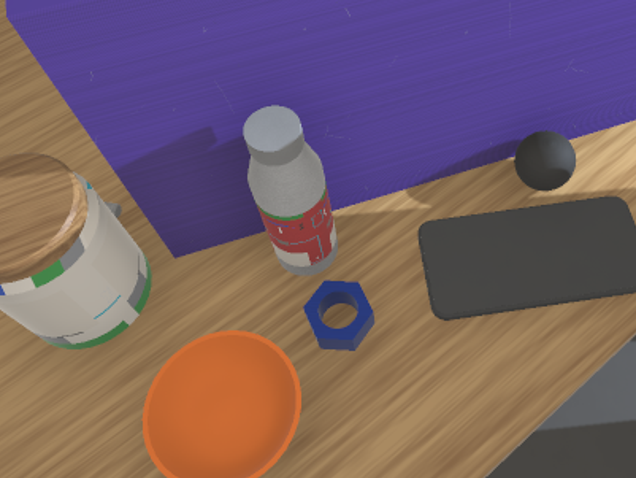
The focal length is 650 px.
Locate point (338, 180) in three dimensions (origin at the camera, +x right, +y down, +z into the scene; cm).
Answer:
(1.5, -4.0, 43.5)

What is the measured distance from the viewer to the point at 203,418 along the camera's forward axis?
0.41m

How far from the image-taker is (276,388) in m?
0.40

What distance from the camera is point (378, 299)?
0.43 m

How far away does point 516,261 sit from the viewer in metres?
0.42

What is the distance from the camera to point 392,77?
360mm

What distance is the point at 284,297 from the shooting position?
44.0 centimetres

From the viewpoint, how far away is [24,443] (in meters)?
0.42

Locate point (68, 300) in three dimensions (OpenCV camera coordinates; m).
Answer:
(-0.137, 0.034, 0.381)

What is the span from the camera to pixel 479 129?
1.402 ft

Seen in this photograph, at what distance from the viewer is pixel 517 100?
0.41 m

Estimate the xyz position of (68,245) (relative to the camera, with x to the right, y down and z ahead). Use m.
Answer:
(-0.129, 0.003, 0.358)

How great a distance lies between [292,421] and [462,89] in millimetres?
220
